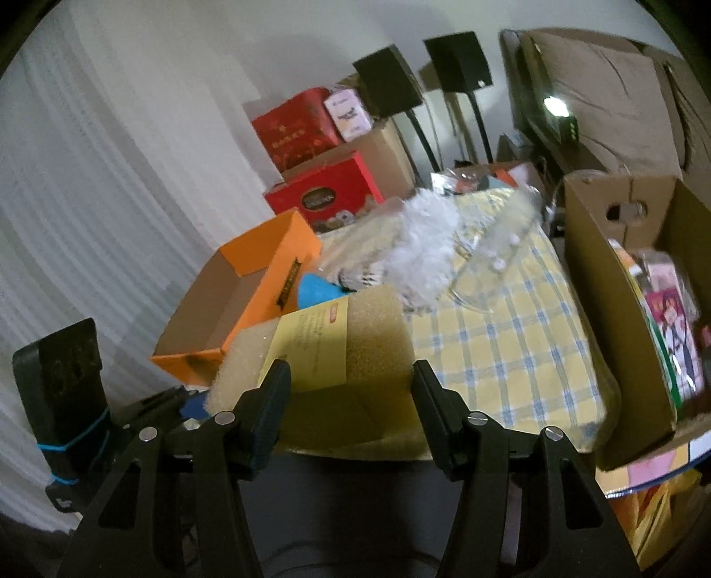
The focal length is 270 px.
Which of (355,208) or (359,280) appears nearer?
(359,280)

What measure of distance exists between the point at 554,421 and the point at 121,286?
78.4 centimetres

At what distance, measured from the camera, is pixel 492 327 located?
25.4cm

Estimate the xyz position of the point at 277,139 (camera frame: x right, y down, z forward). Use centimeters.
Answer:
(-22.1, -48.3, 73.7)

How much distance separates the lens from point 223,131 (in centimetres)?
61.8

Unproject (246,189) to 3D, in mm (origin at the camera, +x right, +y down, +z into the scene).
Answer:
(-278, -285, 671)

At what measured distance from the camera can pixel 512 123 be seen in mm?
829

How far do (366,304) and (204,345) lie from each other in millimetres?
458

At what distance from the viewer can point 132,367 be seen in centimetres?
48.8

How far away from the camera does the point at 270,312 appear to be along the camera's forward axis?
0.339 meters

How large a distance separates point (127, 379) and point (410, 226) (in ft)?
2.206

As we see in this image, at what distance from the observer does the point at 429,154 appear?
87.8 cm

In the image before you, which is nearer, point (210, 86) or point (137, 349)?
point (137, 349)

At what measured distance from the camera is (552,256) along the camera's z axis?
0.271 meters

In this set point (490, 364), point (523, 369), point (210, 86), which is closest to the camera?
point (523, 369)

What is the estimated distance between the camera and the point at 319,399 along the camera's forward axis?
12.6cm

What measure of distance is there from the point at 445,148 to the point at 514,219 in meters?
0.879

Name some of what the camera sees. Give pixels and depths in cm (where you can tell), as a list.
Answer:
- white duster (422, 249): 28.2 cm
- yellow checked cloth (511, 347): 22.8 cm
- clear plastic tube (498, 262)
- sponge (356, 347): 12.4 cm
- brown cardboard box (622, 311)
